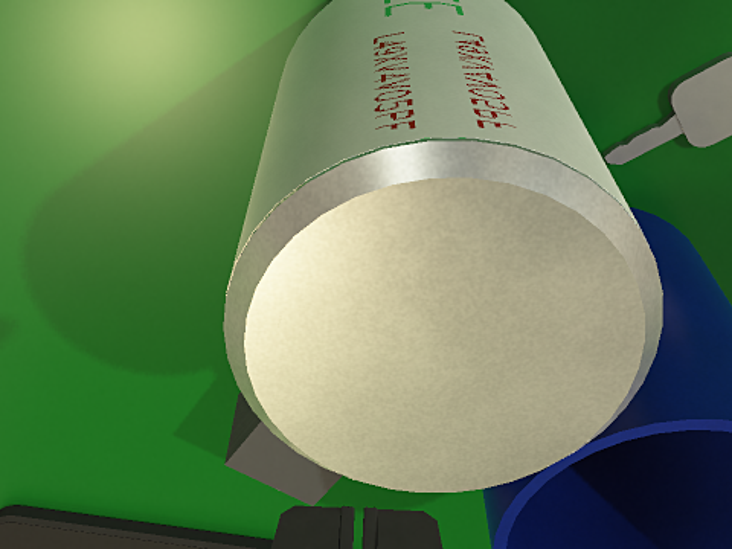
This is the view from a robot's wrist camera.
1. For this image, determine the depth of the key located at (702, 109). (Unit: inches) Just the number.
8.9
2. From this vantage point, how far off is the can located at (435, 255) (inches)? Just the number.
5.0
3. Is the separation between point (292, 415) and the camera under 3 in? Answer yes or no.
No
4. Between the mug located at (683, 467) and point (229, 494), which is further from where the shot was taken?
point (229, 494)
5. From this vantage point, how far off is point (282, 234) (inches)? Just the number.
5.0
